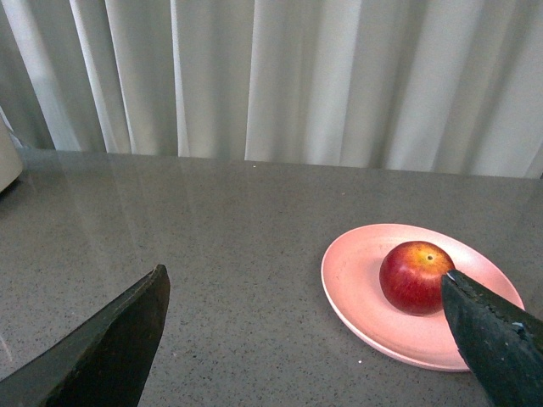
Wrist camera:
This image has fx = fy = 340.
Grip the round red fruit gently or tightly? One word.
Gently
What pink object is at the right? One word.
Plate
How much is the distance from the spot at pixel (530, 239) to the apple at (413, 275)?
approximately 303mm
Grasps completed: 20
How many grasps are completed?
20 grasps have been completed.
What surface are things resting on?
A dark grey tabletop
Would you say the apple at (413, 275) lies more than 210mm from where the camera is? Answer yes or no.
yes
